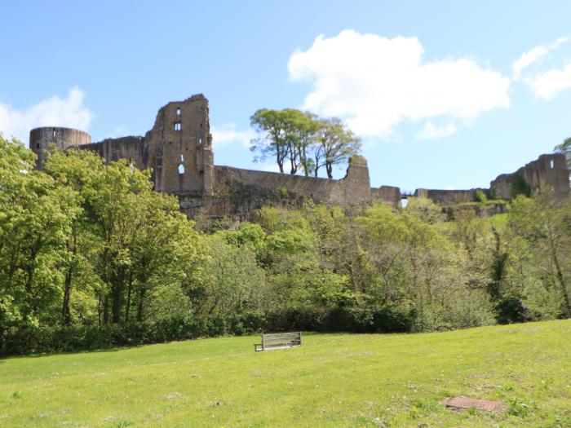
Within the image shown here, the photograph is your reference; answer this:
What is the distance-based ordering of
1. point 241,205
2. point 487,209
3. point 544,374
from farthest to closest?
point 487,209
point 241,205
point 544,374

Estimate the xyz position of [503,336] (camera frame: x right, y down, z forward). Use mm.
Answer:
(7300, 4093, 17062)

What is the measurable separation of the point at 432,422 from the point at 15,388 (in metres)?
10.4

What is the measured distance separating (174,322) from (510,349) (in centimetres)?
1762

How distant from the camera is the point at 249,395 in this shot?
1068cm

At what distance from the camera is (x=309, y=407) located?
951 centimetres

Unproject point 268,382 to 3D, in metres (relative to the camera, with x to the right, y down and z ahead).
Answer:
(-0.39, 3.97, 11.98)

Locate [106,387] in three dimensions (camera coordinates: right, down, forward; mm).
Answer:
(-4292, 4165, 12227)

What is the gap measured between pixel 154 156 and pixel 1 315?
36926 millimetres

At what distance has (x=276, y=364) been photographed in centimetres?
1491

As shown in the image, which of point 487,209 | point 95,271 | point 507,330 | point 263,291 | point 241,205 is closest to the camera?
point 507,330

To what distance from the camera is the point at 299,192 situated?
57.5 meters

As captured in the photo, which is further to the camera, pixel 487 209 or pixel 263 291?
pixel 487 209

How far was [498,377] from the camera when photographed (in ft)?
34.7

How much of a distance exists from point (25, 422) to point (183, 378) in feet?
13.7

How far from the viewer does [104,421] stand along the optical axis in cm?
929

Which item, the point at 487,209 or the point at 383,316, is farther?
the point at 487,209

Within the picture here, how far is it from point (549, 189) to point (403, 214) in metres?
12.2

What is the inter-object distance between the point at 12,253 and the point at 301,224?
28.7 metres

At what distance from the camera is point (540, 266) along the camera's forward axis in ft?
107

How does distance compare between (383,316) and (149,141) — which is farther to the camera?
(149,141)

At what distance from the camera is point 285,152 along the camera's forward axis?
6406 cm

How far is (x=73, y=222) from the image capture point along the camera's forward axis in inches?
952
